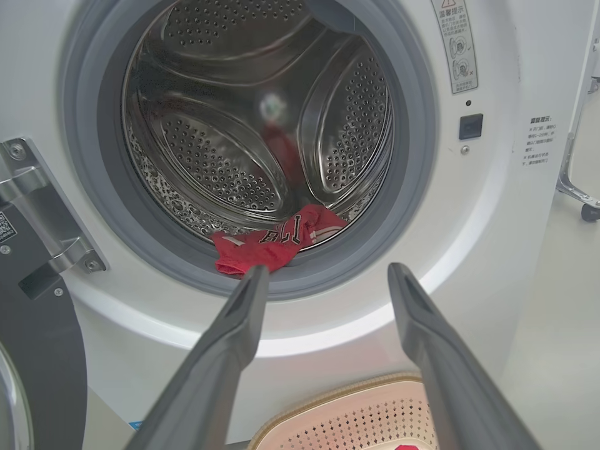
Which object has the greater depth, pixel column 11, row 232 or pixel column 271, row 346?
pixel column 271, row 346
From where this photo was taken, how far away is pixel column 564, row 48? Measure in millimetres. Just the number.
183
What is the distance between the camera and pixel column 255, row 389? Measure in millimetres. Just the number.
348
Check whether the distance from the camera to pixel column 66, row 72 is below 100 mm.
No
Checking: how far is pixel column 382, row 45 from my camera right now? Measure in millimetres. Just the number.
225
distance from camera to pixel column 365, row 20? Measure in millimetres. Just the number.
219
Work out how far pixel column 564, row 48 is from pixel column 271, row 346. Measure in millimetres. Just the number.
353
